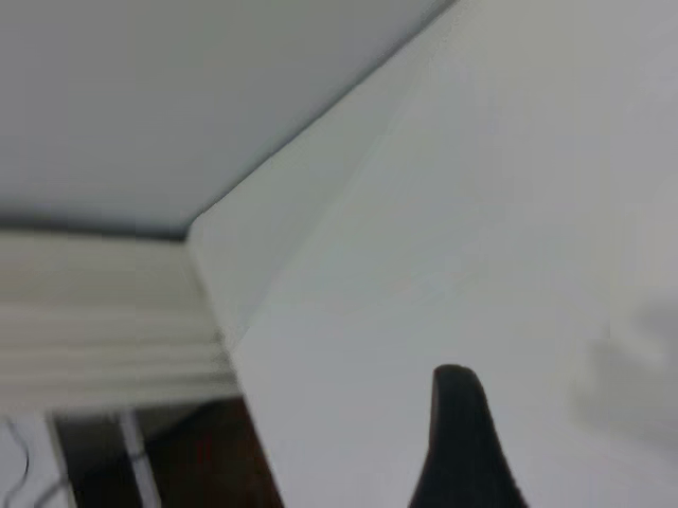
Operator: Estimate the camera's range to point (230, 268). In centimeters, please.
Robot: About 75.5 cm
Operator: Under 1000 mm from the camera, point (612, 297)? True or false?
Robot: True
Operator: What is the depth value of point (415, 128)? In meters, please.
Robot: About 0.637 m
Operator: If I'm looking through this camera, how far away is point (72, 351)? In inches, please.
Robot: About 27.4 in
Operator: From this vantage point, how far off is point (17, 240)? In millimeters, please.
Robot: About 693 mm
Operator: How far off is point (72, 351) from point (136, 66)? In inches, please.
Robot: About 12.6 in
